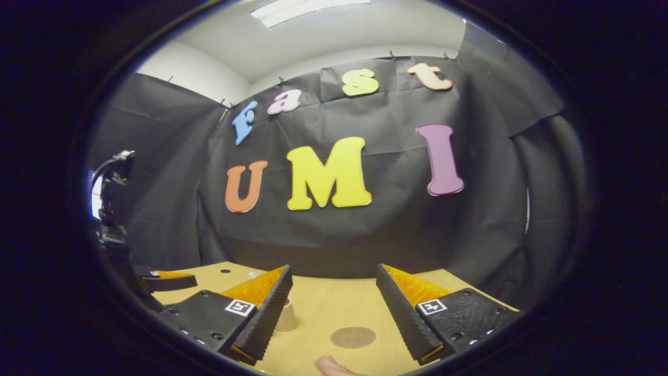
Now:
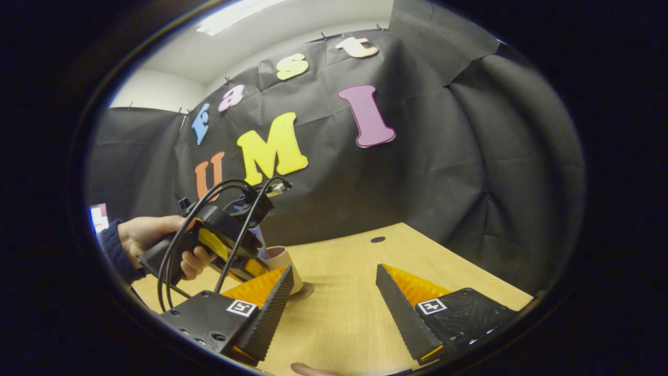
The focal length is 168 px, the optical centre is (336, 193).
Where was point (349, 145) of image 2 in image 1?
[419, 191]
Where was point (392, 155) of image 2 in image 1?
[454, 205]
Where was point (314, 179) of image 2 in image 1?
[375, 220]
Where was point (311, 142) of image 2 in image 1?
[378, 177]
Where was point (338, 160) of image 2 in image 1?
[405, 203]
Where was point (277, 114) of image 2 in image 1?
[342, 135]
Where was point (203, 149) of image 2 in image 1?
[242, 151]
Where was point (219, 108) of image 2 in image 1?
[269, 110]
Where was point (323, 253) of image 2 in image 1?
[371, 297]
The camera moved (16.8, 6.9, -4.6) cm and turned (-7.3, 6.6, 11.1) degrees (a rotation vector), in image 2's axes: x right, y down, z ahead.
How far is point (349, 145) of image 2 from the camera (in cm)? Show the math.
In image 1: (419, 191)
Lens distortion: too large to triangulate
Depth ≈ 60.8 cm
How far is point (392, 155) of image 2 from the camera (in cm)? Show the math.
In image 1: (454, 205)
Lens distortion: too large to triangulate
Depth ≈ 59.1 cm
